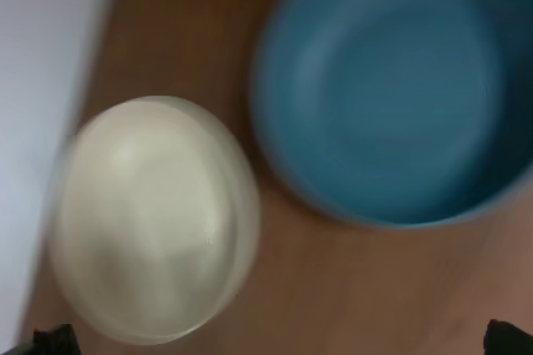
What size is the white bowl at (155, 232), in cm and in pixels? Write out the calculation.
Real span ≈ 23.2 cm
Edges: (132, 343), (183, 100)
Apparent span = √((183 − 132)² + (343 − 100)²) = 248 px
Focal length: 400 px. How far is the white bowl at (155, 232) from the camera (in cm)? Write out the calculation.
Distance = focal length × real span / apparent span = 400 × 23.2 / 248 = 37.4 cm
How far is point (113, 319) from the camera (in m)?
0.38
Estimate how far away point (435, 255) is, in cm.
29.5
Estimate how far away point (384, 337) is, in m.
0.31
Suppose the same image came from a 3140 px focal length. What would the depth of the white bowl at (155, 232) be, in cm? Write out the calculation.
Distance = focal length × real span / apparent span = 3140 × 23.2 / 248 = 293.7 cm
